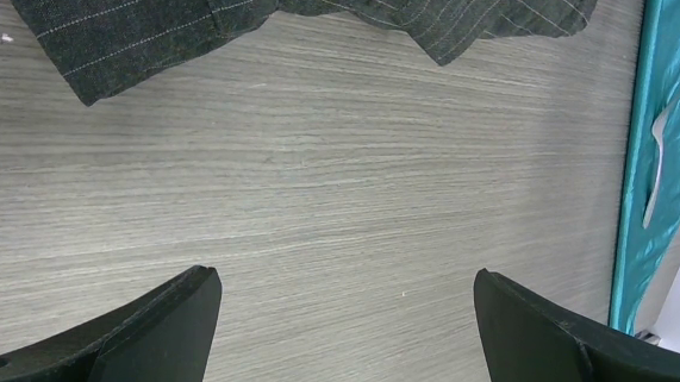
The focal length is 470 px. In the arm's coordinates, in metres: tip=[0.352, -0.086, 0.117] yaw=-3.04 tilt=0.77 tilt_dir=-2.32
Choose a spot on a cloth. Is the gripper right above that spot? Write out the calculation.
Cloth: at (120, 6)
Where the gripper would land: (221, 188)
Offset right in the image ≈ -0.042 m
Offset up in the image ≈ 0.080 m
Image right, in the arm's axes = (cos(yaw), sin(yaw)) = (cos(-3.04), sin(-3.04)) = (-0.995, -0.101)
Image up, in the arm's axes = (-sin(yaw), cos(yaw)) = (0.101, -0.995)
Move = offset right × image right + offset up × image up = -0.042 × (-0.995, -0.101) + 0.080 × (0.101, -0.995) = (0.050, -0.075) m
Target = tip + move = (0.352, -0.086) + (0.050, -0.075) = (0.402, -0.161) m
Distance to move = √(0.050² + (-0.075)²) = 0.090 m
Lined up (within 0.02 m)? 0.090 ≥ 0.02, so no
